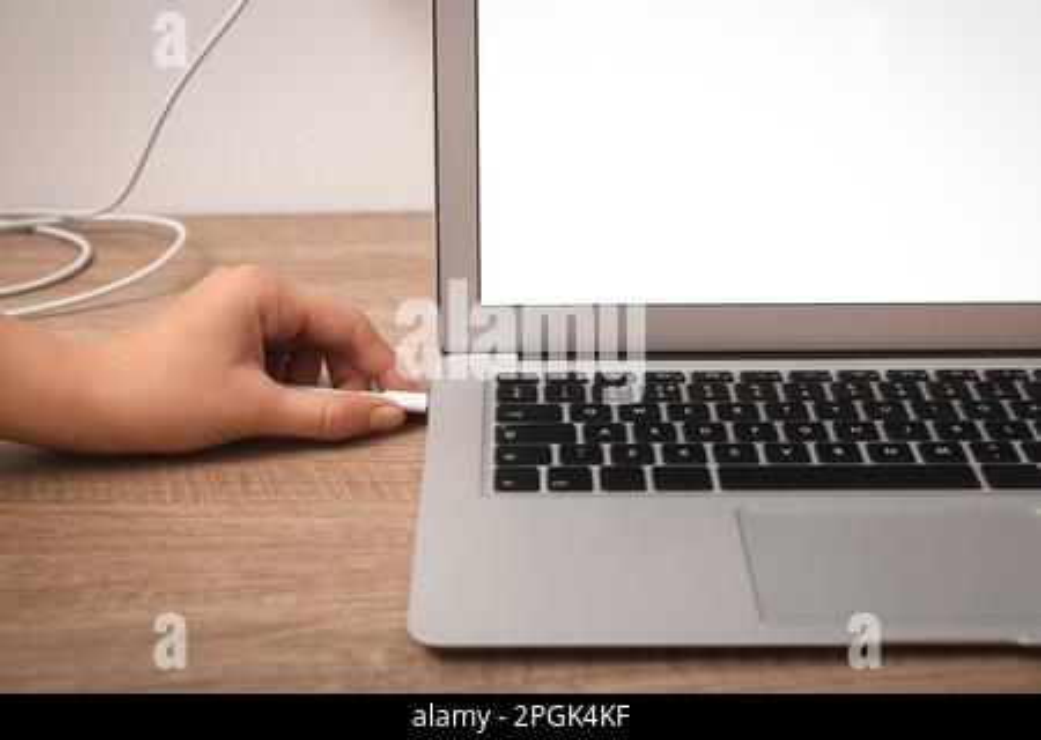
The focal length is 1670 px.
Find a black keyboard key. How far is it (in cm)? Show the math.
Position in the image: (850, 477)
Edges: (720, 477), (977, 479)
Size in the image = √((977 − 720)² + (479 − 477)²) = 257 px
Actual size ≈ 9.1 cm
Depth = focal length × actual size / size in the image = 1670 × 9.1 / 257 = 59.1 cm
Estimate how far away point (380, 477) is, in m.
0.616
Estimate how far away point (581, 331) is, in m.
0.655
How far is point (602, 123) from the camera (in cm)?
64.0
